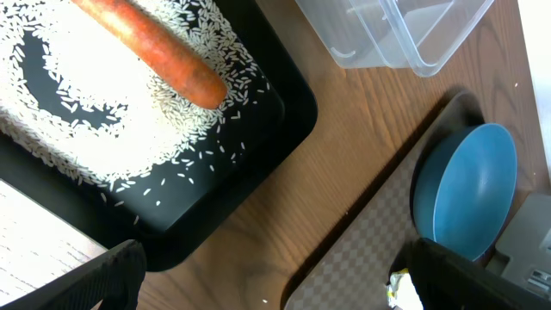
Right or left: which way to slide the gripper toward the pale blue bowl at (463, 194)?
Right
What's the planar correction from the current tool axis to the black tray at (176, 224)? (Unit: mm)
Left by 84 mm; down by 82 mm
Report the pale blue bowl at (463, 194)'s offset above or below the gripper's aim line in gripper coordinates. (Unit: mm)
Down by 171 mm
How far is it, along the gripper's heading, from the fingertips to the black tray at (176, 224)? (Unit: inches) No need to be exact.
Around 4 in
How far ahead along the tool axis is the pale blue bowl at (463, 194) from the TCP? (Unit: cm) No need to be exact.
Around 29 cm
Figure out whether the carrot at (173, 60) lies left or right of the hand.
Left
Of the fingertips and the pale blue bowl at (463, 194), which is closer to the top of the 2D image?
The pale blue bowl at (463, 194)
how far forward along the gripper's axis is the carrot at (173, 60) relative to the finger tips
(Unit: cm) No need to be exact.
Around 13 cm
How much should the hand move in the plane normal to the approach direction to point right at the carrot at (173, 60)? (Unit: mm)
Left by 69 mm; up by 47 mm
